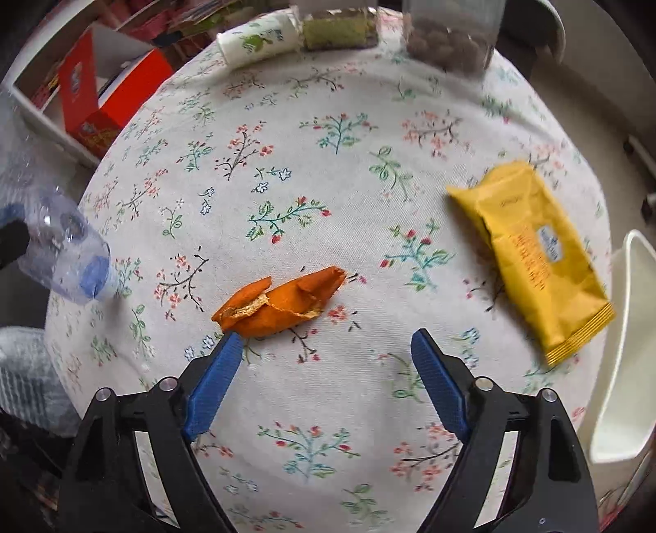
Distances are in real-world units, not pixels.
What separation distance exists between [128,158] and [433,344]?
366 mm

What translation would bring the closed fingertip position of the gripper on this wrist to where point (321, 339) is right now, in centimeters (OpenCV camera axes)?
(-0.5, 0.2, 0.7)

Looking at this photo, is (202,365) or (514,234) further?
(514,234)

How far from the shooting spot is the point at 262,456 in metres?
0.12

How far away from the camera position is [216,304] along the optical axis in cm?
15.2

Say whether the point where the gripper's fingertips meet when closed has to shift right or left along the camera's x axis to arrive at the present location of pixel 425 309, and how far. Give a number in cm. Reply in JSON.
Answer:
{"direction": "right", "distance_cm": 5.2}

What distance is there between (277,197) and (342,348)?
0.343 feet

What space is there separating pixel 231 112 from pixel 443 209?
8.22 inches

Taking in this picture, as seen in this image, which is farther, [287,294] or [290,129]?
[290,129]

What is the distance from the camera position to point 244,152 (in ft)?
0.59

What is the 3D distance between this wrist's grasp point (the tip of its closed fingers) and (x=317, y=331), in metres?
0.01

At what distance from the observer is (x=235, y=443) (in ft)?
0.42

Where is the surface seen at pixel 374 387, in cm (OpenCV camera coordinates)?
(2.5, 6.4, 12.5)

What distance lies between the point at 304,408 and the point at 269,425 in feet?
0.09

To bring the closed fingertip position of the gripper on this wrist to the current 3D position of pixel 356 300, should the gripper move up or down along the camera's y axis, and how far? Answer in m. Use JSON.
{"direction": "up", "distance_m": 0.019}

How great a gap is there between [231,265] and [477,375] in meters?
0.17

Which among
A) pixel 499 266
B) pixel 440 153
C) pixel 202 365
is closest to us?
pixel 202 365

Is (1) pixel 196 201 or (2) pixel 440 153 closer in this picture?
(2) pixel 440 153

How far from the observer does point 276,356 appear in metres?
0.14

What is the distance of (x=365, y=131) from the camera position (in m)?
0.17

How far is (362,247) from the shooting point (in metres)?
0.14

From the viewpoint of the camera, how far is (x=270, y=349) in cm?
13.9

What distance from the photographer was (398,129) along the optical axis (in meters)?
0.16

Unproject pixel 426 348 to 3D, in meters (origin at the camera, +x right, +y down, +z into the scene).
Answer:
(0.042, 0.034, 0.098)

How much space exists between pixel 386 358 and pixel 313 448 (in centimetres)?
6.9

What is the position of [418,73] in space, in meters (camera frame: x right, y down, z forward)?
(0.084, -0.181, 0.172)

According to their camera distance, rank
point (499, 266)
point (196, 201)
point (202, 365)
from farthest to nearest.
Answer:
1. point (196, 201)
2. point (499, 266)
3. point (202, 365)
